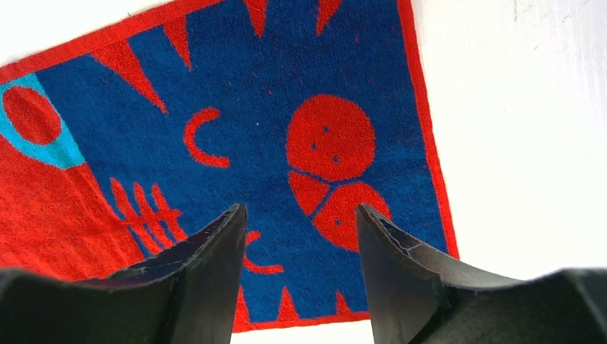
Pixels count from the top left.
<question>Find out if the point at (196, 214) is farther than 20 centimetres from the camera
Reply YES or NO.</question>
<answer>YES.</answer>
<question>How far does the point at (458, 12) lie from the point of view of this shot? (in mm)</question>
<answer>168 millimetres.</answer>
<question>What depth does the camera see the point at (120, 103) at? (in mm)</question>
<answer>218 millimetres.</answer>
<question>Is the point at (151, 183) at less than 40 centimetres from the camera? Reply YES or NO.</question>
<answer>YES.</answer>
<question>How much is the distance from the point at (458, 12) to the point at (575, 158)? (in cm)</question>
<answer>10.8 centimetres.</answer>
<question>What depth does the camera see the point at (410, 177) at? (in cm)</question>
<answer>20.7 centimetres.</answer>
